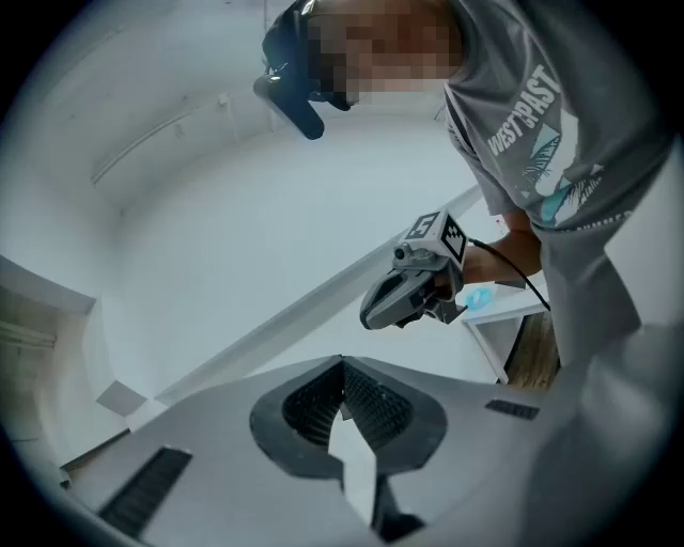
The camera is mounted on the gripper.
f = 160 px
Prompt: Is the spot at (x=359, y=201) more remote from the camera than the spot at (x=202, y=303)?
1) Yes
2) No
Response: 1) Yes

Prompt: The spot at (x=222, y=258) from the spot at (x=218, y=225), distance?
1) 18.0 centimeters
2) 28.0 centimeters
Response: 1) 18.0 centimeters

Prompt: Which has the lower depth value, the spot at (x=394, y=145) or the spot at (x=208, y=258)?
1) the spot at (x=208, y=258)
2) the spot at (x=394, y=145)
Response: 1) the spot at (x=208, y=258)

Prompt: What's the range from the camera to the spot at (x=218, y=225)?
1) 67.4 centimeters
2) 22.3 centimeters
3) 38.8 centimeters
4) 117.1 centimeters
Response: 1) 67.4 centimeters

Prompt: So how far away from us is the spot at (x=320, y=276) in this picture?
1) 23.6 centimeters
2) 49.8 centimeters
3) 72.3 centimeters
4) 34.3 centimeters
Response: 3) 72.3 centimeters

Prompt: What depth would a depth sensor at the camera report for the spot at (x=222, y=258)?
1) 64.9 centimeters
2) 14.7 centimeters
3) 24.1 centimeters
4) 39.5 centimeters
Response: 1) 64.9 centimeters

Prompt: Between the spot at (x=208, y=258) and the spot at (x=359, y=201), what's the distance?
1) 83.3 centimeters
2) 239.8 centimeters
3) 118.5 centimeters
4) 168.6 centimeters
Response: 1) 83.3 centimeters

